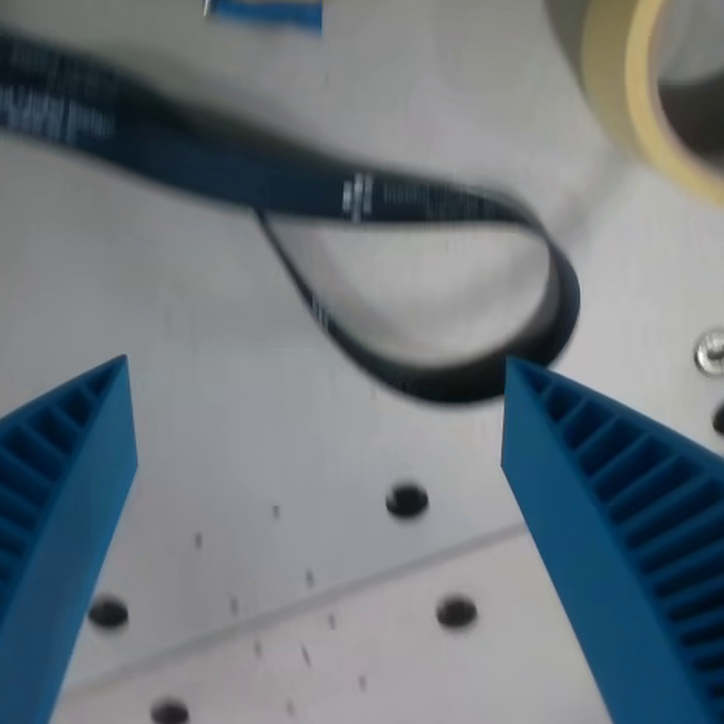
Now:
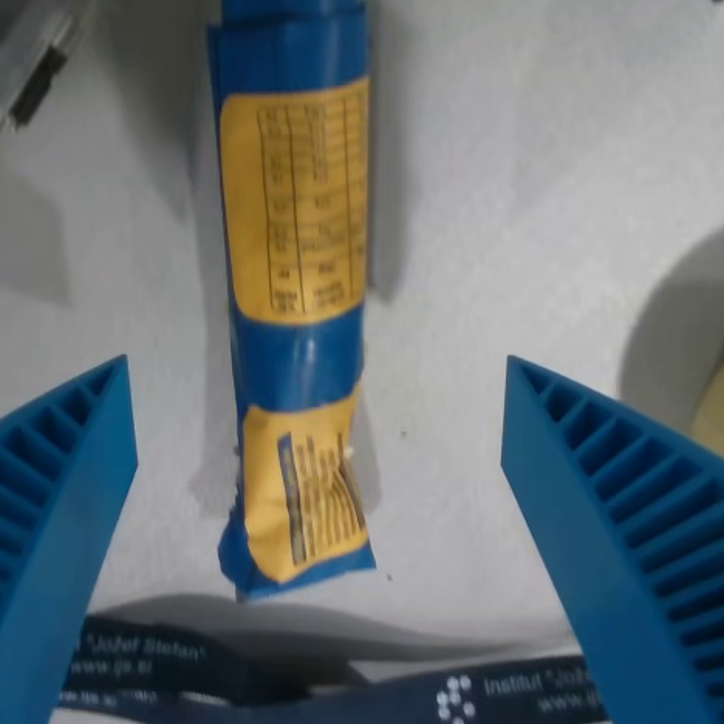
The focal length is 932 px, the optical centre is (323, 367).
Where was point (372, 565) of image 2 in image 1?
[319, 29]
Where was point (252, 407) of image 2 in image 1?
out of view
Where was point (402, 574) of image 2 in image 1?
[338, 87]
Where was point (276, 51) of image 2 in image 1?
out of view
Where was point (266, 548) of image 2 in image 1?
out of view
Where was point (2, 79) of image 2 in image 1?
out of view
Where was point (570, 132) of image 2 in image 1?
out of view
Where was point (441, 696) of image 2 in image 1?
[348, 194]
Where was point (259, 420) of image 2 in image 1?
out of view
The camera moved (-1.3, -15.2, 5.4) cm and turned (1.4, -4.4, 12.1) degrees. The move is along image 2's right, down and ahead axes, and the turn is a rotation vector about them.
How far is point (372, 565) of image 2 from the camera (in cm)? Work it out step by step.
Match in image 1: (319, 29)
Lens distortion: small
With the camera's turn undone = (319, 29) rotated by (-1.4, 4.4, -12.1) degrees = (322, 55)
Parallax in y = 55 - 565 = -510 px
Pixels from centre = 55 - 367 = -312 px
Depth = (focal length * move down - pixels from centre * move ahead) / parallax = (932 * (-15.2) - (-312) * 5.4) / (-510) = (-14166.4 - (-1684.8)) / (-510) = -12481.6 / (-510) = 24.5 cm
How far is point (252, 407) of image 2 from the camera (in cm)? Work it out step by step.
Match in image 1: out of view, so can't triangulate
Estimated depth: about 21.9 cm
